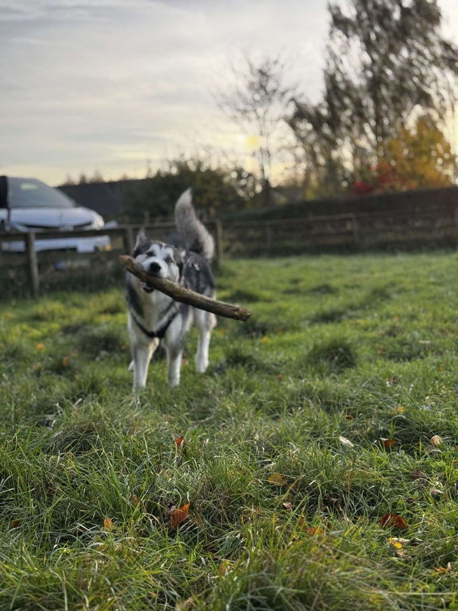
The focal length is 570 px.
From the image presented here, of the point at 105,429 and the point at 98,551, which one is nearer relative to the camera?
the point at 98,551

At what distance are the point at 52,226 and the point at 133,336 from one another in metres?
6.65

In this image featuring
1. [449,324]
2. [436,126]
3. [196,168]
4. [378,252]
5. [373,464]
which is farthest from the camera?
[196,168]

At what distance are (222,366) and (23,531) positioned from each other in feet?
9.29

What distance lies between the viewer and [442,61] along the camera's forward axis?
83.0 feet

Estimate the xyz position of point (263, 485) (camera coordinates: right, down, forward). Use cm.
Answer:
(15, 81, 259)

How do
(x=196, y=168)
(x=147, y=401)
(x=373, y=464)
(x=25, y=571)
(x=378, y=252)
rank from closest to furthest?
(x=25, y=571) → (x=373, y=464) → (x=147, y=401) → (x=378, y=252) → (x=196, y=168)

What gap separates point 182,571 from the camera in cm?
203

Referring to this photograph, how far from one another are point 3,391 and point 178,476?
1.97m

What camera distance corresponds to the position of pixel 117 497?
2.42 metres

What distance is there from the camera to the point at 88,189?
1969 inches

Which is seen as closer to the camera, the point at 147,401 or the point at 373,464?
the point at 373,464

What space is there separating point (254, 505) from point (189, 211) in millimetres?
4231

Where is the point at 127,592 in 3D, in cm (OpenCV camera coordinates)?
(-33, 93, 185)

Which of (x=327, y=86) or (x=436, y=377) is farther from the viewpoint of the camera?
(x=327, y=86)

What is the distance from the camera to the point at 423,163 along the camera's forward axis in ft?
80.2

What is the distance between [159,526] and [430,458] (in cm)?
137

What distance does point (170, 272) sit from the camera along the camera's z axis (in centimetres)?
456

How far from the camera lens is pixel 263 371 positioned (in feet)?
15.9

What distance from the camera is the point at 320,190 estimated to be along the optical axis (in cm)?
2850

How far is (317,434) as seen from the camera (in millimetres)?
3240

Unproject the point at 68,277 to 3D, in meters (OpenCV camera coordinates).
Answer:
(-2.80, -0.49, 9.96)

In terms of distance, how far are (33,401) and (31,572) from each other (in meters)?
1.98
